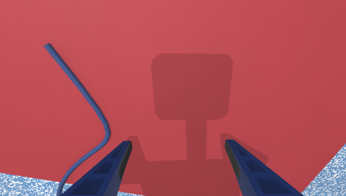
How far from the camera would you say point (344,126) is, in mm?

Roughly 126 millimetres from the viewpoint.

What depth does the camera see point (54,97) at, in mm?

Its depth is about 107 millimetres.

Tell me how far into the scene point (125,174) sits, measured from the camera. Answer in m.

The camera is 0.137 metres from point (125,174).

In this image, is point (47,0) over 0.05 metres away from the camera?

yes

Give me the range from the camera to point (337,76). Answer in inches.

Roughly 4.3 inches from the viewpoint.

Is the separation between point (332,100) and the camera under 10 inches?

yes

